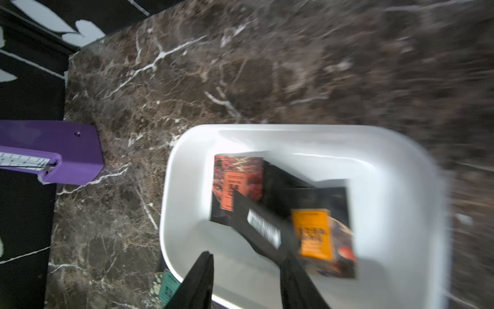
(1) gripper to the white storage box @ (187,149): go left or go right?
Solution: Left
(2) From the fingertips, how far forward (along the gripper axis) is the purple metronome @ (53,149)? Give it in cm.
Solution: Around 22 centimeters
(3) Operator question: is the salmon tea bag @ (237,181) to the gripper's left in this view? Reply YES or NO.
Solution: YES
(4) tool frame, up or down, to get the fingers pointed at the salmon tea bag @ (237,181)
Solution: Down
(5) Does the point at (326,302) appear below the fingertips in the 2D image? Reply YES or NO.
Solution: YES
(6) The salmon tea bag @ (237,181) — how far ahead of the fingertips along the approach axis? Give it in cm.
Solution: Around 13 centimeters
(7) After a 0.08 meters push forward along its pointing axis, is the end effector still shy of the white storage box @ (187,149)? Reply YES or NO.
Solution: YES
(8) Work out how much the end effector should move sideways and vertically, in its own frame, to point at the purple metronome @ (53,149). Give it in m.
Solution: Left by 0.34 meters, then down by 0.04 meters
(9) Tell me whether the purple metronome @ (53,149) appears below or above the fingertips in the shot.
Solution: Above
